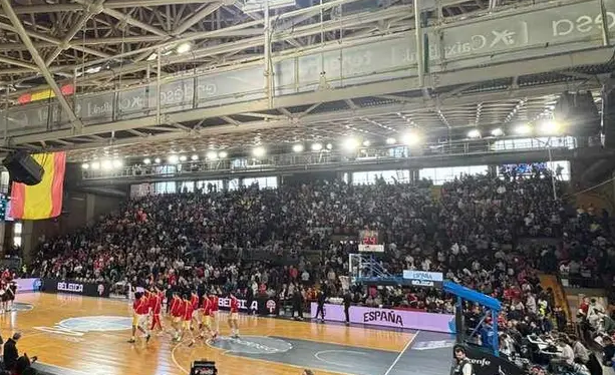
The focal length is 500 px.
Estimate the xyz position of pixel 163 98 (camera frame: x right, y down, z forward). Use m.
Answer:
(-2.65, -1.62, 8.72)

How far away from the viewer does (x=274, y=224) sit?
1263 inches

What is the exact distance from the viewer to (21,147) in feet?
32.4

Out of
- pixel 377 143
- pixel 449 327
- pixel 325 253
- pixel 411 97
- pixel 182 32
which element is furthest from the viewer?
pixel 325 253

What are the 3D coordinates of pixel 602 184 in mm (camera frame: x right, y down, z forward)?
(14330, -147, 29129)

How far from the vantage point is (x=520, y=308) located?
20.8 m

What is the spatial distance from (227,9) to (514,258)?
2009 centimetres

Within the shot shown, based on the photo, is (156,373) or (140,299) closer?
(156,373)

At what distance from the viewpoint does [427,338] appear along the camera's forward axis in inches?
792

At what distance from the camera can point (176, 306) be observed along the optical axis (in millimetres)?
16483

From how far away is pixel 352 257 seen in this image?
26.6 m

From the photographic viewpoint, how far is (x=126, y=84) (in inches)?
384

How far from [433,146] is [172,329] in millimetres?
17737

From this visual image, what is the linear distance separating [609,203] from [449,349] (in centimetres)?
1569

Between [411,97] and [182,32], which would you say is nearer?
[411,97]

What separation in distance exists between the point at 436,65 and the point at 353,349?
12.2 meters

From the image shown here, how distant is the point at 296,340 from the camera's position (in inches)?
714

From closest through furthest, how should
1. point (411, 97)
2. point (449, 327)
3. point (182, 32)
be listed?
point (411, 97), point (182, 32), point (449, 327)

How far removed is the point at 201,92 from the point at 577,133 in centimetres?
558

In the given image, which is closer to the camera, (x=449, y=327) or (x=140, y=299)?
(x=140, y=299)

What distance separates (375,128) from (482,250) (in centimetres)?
1767

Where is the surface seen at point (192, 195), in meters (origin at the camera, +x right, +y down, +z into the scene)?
(-8.84, 0.58, 36.71)

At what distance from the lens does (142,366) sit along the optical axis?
514 inches
